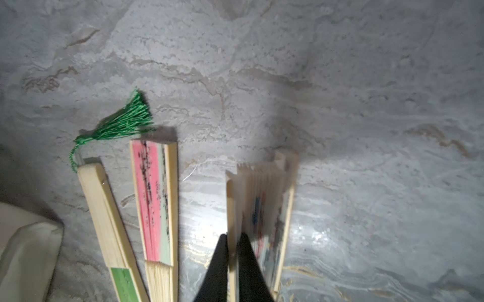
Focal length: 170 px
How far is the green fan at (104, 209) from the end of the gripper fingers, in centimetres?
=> About 14.3 centimetres.
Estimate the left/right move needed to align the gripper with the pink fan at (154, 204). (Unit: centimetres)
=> Left: 6.9 centimetres.
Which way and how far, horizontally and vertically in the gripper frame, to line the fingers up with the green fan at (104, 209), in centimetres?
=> Left: 12.7 centimetres; down: 3.3 centimetres.
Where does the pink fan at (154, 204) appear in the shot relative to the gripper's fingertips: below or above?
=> Above.
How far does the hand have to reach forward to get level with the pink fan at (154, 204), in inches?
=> About 1.7 inches.
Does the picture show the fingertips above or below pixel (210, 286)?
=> Above.
